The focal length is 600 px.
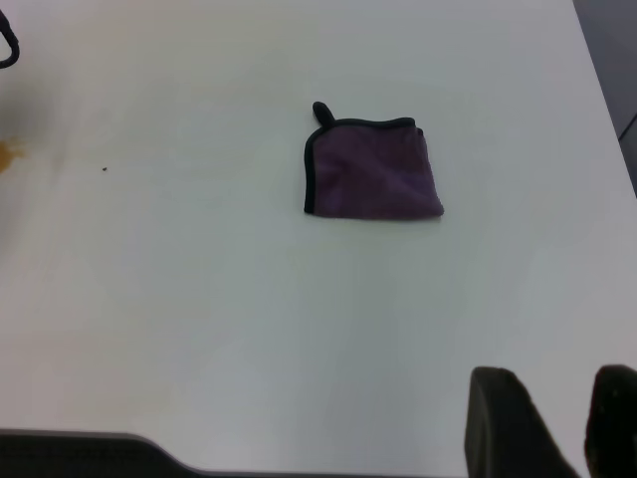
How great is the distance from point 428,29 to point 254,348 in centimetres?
42.3

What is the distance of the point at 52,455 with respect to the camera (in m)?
0.452

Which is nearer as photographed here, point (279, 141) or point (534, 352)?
point (534, 352)

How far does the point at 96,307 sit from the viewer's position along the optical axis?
51.0cm

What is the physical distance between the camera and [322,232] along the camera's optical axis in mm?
556

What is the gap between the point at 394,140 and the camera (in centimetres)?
59.2

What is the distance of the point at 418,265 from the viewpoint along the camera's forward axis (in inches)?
21.41

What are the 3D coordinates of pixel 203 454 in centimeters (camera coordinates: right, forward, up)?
(-8.2, 45.8, -15.8)

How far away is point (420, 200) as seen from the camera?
556 mm

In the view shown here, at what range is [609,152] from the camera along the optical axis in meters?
0.618

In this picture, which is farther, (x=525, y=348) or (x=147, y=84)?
(x=147, y=84)

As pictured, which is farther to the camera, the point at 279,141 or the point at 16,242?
the point at 279,141

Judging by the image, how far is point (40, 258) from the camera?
52.9 cm

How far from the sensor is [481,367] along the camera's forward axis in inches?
19.63

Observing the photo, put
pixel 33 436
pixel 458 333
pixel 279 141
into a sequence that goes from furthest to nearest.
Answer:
pixel 279 141 > pixel 458 333 > pixel 33 436

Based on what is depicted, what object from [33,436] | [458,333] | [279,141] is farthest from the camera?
[279,141]

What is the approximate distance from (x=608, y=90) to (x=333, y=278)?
531mm

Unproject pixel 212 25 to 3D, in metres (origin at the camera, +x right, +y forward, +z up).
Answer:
(-0.112, 0.679, 0.244)

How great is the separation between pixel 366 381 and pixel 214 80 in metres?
0.353

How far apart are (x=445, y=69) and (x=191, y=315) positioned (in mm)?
384

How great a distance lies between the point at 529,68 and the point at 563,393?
0.363 m

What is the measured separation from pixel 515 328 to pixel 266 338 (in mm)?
211

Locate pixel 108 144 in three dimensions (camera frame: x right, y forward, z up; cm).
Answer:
(-19.8, 59.1, 9.6)
